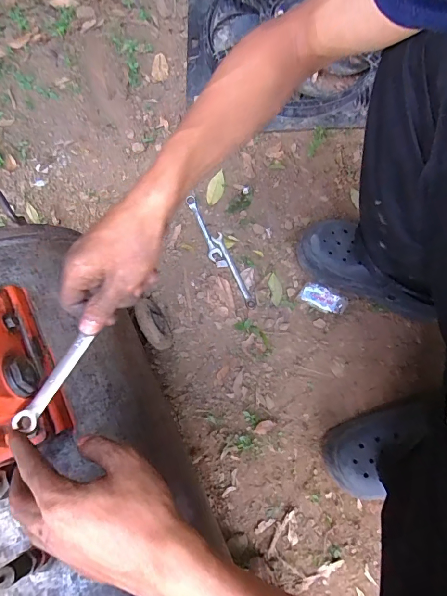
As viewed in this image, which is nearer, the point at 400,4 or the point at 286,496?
the point at 400,4

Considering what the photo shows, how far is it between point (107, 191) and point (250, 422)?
1.756 ft

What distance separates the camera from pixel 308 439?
61.7cm

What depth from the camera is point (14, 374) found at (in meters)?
0.309

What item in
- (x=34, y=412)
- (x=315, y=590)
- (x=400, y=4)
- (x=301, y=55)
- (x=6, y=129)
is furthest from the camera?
(x=6, y=129)

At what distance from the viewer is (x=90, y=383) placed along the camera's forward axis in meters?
0.390

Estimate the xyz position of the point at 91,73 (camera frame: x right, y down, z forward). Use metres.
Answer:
(-0.296, -0.503, 0.829)

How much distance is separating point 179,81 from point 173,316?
54.2cm

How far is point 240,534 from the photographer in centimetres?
58.5

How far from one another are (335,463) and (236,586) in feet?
1.240

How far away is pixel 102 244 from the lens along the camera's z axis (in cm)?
29.2

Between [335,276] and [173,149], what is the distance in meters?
0.409

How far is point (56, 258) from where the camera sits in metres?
0.444

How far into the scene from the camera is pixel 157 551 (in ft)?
0.745

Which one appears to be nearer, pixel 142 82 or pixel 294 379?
pixel 294 379

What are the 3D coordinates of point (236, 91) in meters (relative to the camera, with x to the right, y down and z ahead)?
(0.012, -0.187, 0.334)

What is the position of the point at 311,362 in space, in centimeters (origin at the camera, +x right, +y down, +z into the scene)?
(15.3, 11.2, 64.7)

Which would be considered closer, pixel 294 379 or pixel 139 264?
pixel 139 264

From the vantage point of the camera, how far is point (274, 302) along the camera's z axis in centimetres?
68.2

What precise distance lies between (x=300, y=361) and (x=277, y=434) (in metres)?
0.126

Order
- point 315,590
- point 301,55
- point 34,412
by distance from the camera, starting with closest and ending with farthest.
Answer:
point 34,412 → point 301,55 → point 315,590

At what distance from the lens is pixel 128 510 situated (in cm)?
24.1

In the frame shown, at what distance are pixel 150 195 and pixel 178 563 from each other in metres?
0.252
